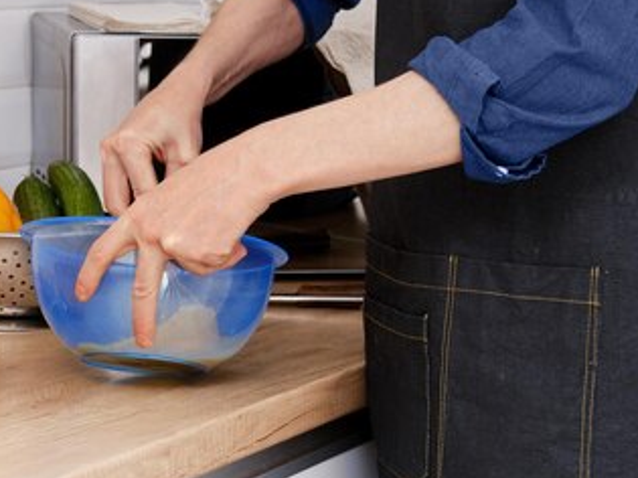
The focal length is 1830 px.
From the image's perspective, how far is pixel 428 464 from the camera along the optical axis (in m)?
1.41

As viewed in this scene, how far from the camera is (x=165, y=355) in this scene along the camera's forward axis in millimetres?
1407

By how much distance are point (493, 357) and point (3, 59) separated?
888 mm

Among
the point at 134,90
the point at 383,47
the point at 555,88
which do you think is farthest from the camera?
the point at 134,90

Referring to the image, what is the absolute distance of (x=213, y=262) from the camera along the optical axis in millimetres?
1254

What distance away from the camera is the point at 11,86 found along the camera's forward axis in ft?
6.77

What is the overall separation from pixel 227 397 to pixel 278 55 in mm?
386

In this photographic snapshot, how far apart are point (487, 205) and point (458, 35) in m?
0.13

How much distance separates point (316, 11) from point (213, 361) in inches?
15.1

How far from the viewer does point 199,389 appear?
143cm

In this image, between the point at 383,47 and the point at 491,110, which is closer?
the point at 491,110

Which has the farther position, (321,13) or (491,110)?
(321,13)

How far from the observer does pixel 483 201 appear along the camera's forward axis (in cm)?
137

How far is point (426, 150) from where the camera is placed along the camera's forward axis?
1.22m

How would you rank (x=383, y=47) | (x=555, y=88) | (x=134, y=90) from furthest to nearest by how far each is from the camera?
(x=134, y=90) → (x=383, y=47) → (x=555, y=88)

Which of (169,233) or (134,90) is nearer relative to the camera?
(169,233)

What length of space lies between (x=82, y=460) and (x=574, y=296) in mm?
381

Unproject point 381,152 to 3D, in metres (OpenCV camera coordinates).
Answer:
(0.04, -0.06, 1.22)

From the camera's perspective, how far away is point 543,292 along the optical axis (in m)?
1.35

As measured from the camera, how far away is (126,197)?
153cm

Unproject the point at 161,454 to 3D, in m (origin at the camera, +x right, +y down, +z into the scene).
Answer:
(-0.11, 0.15, 1.27)

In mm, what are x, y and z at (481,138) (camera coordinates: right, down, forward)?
(106, -66, 1202)

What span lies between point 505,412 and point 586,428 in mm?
60
